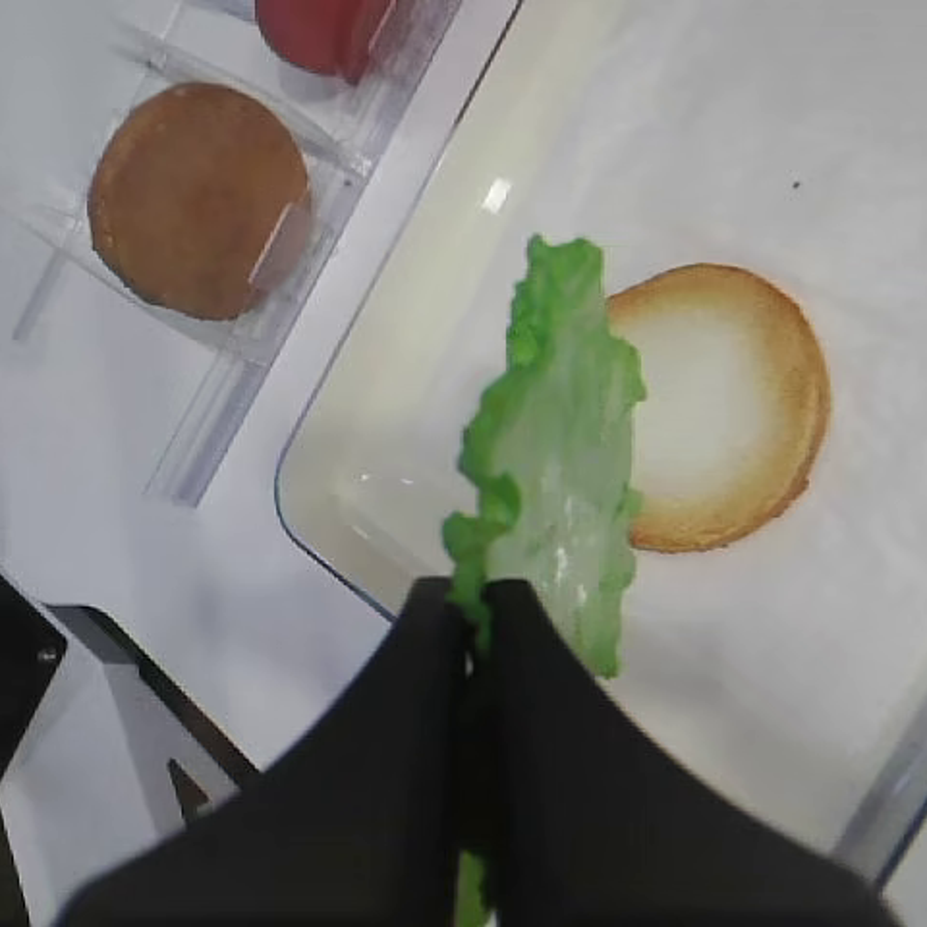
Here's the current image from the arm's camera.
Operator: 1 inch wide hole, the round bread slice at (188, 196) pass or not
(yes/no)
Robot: no
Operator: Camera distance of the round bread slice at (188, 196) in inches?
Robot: The depth is 14.6 inches.
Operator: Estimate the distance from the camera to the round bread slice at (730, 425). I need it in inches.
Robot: 11.8 inches from the camera.
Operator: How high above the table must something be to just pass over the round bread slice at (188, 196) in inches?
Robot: Its top is 3.8 inches up.
